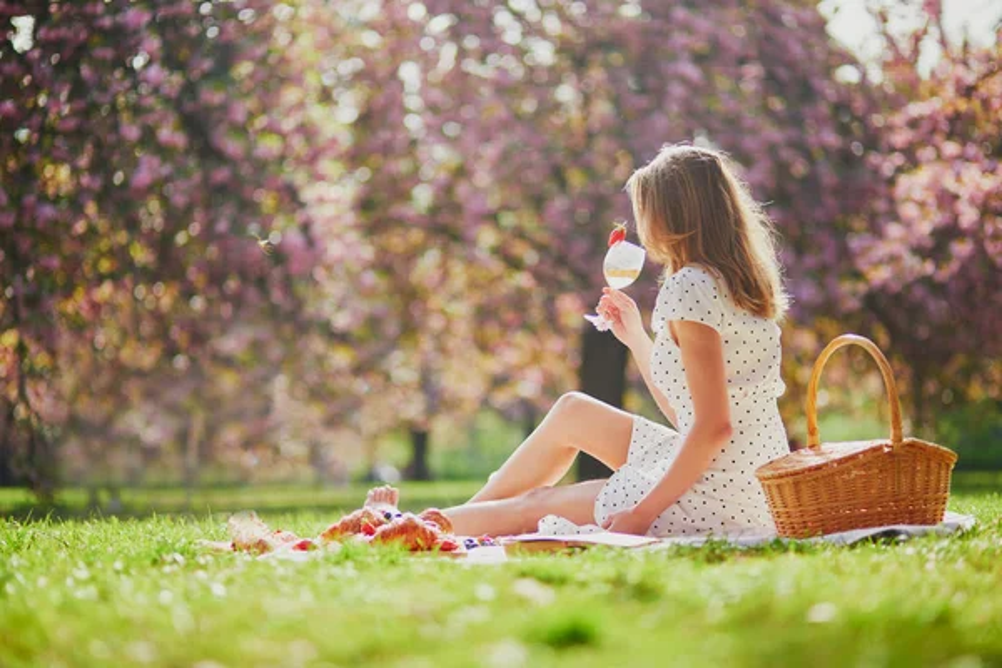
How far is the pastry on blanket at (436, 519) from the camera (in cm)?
447.7
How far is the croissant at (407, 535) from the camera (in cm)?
415.2
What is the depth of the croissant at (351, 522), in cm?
442.2
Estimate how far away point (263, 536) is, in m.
4.31
